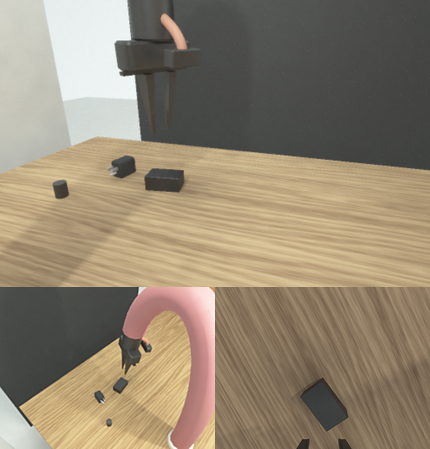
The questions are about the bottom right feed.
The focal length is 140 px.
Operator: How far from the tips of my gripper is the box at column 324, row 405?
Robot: 8.8 cm from the fingertips.
